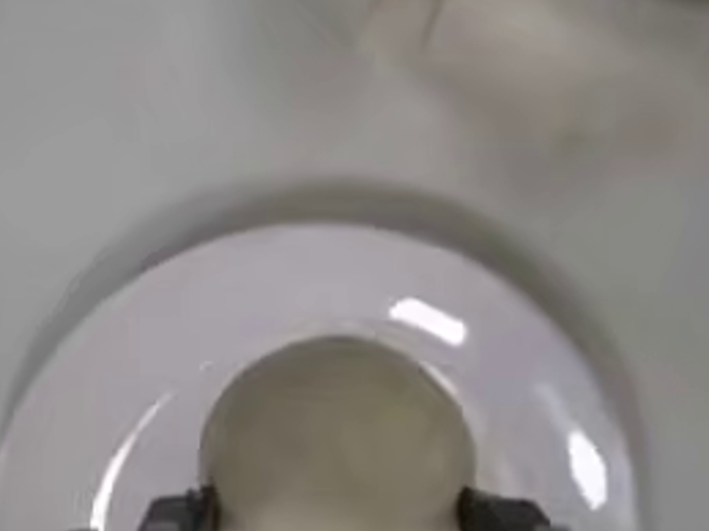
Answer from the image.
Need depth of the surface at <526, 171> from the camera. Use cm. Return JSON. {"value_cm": 45.5}
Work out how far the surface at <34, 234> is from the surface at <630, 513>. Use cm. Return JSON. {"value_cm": 31.9}
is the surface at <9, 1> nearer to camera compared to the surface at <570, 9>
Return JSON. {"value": false}
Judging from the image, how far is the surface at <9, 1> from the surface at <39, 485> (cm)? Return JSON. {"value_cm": 22.8}
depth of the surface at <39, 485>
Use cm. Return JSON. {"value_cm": 39.6}
